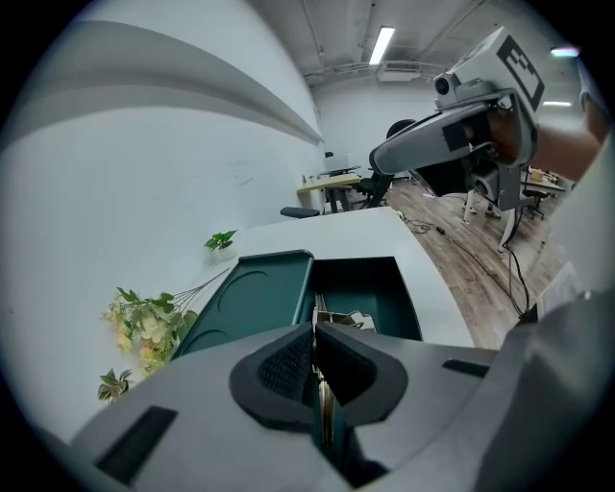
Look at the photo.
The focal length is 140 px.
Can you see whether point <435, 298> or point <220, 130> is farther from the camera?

Point <220, 130>

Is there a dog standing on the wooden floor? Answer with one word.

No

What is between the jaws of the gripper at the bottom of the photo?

A thin, light-coloured object that looks metallic or beige is between the black jaws.

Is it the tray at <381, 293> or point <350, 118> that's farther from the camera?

Point <350, 118>

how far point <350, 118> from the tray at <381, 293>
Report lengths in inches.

171.3 in

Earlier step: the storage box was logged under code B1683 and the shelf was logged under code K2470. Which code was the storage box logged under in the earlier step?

The storage box was logged under code B1683.

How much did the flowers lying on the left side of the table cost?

The photo can't show what the flowers cost, so I can't tell.

